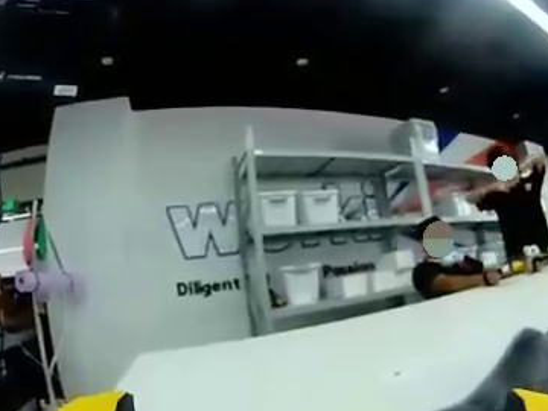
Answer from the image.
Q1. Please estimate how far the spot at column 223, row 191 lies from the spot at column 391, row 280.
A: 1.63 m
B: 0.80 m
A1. A

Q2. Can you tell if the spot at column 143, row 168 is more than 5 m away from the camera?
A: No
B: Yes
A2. A

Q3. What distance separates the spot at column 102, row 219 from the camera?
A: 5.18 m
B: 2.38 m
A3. B

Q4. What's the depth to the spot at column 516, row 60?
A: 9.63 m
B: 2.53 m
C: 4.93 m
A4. B

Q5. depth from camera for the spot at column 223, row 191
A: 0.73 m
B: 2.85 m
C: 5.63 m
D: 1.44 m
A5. B

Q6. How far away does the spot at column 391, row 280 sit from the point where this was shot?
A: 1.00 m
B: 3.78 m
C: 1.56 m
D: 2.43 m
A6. D

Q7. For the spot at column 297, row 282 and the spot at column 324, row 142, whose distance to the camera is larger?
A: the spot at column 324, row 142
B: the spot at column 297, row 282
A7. A

